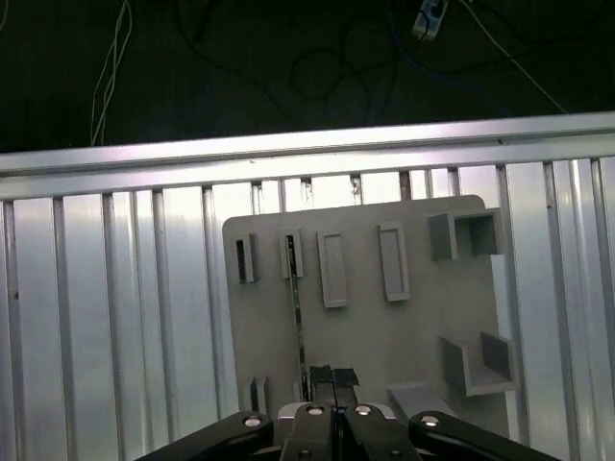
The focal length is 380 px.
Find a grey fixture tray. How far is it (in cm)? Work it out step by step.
Location: (385, 302)
Edges: (233, 338), (495, 314)
Span in pixels = sqrt((495 - 233)**2 + (338 - 314)**2) = 263 px
True span ~ 20.5 cm
Depth = focal length * true span / span in pixels = 380 * 20.5 / 263 = 29.6 cm
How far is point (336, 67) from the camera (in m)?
1.14
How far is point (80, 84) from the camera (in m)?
1.14
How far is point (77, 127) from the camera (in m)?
1.13
